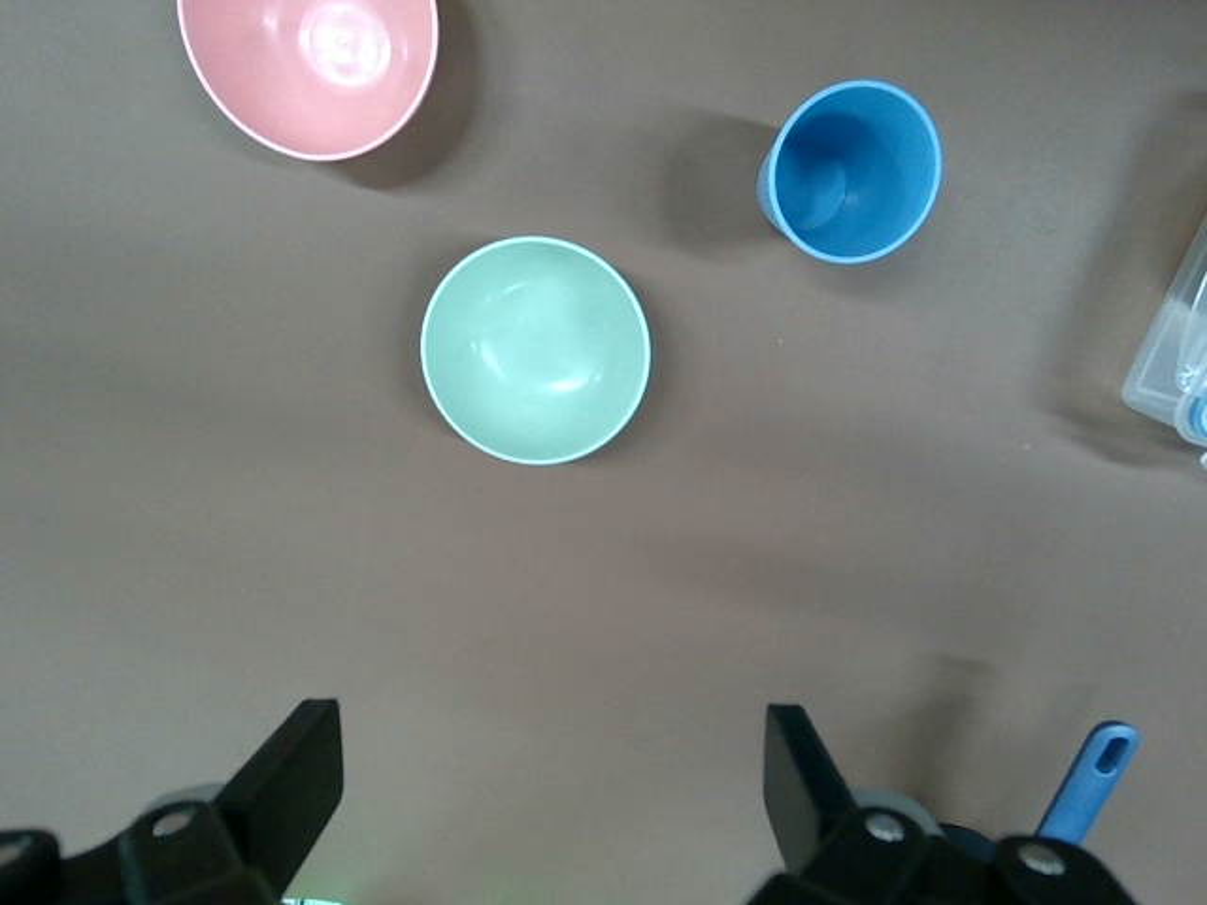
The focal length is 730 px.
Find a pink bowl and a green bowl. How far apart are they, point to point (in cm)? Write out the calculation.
Pink bowl: pixel (321, 80), depth ≈ 42.4 cm
Green bowl: pixel (534, 344), depth ≈ 47.8 cm
Offset across the image ≈ 19.0 cm
Depth offset = 47.8 - 42.4 = 5.4 cm
Distance = sqrt(offset across the image^2 + depth offset^2) = sqrt(19.0^2 + 5.4^2) = 19.8 cm
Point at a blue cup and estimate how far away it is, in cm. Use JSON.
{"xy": [853, 168], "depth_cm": 43.4}
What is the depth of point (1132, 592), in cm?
53.2
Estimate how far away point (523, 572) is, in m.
0.532
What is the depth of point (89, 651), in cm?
55.7
